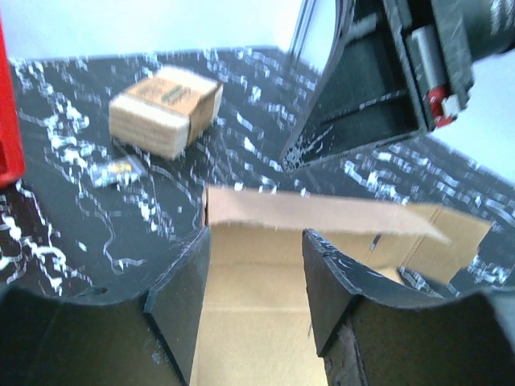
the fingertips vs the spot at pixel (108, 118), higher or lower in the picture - lower
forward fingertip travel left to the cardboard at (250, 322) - 1.0 centimetres
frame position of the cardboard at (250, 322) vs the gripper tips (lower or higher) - lower
